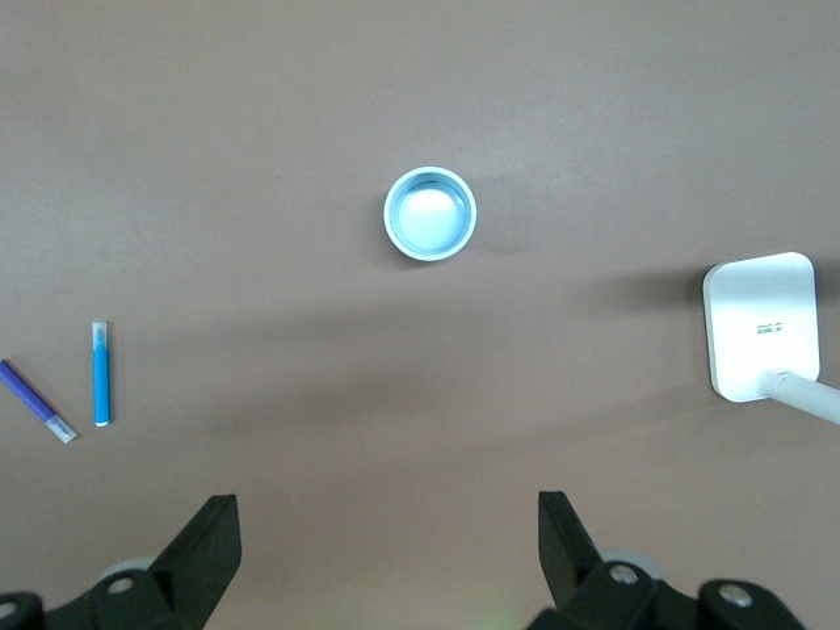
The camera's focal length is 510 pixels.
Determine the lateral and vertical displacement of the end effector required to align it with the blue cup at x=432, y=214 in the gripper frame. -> It's 1.0 in right and 5.0 in up in the gripper's frame.
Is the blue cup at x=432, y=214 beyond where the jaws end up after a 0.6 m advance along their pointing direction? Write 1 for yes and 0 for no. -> 0
